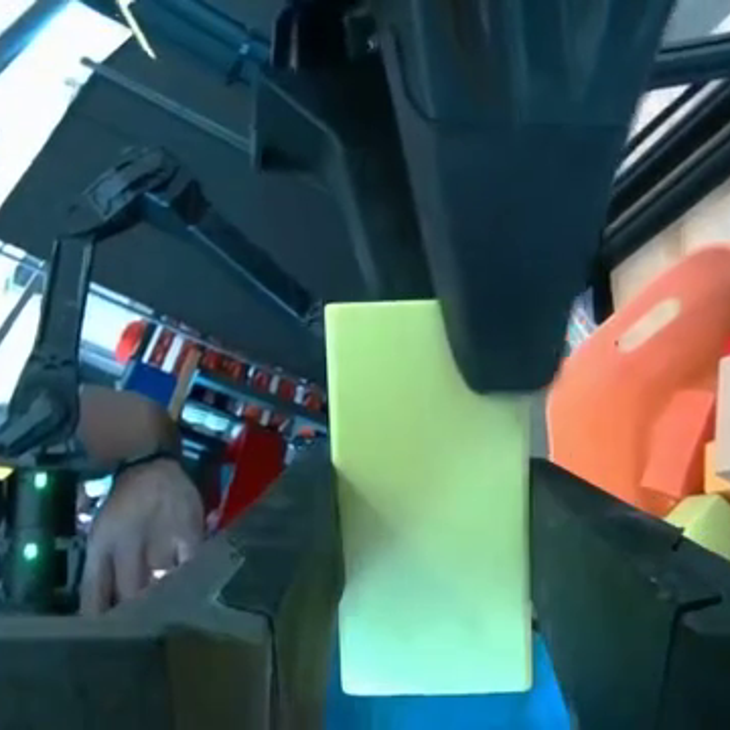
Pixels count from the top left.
Operator: how long is the orange block seen at (686, 422) actually, not in the image
Round it. Answer in a sentence.
Robot: I'd put the orange block seen at (686, 422) at 6 centimetres.
Operator: What distance separates the orange block seen at (686, 422) from the light green block seen at (428, 439)? Round it. Tell me briefly.
Robot: Estimated: 32 centimetres.
Operator: which is deeper the light green block seen at (428, 439) or the orange block seen at (686, 422)
Answer in a sentence.
Robot: It's the orange block.
